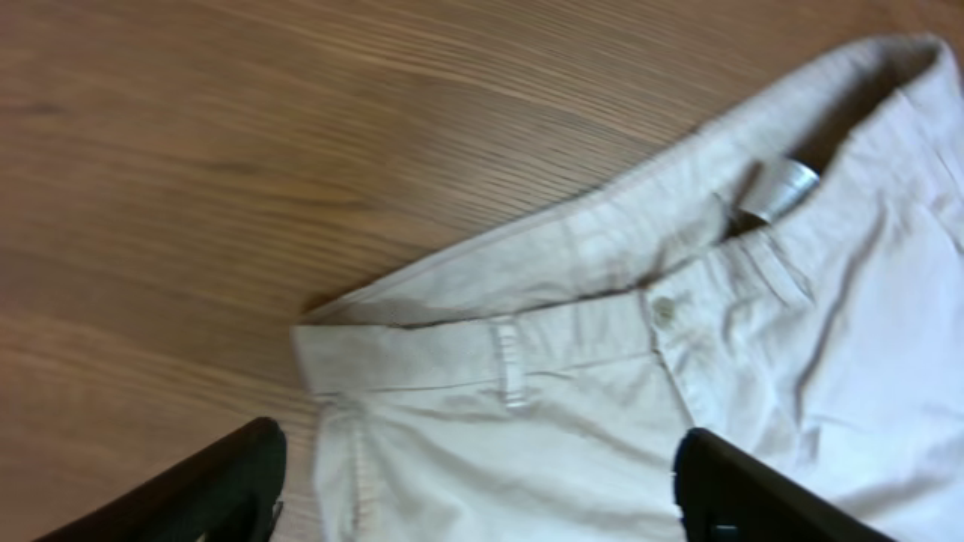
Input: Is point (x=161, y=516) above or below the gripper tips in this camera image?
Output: below
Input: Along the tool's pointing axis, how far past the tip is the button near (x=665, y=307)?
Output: 20.3 centimetres
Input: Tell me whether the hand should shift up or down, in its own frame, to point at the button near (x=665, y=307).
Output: down
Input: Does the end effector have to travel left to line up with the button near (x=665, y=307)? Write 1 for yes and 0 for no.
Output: 0
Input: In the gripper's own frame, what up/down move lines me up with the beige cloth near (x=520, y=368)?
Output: down by 11.9 centimetres
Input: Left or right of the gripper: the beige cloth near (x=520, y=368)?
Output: right
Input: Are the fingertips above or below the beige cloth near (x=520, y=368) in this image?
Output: below
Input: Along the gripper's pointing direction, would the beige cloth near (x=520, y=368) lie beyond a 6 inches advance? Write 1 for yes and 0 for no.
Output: 1
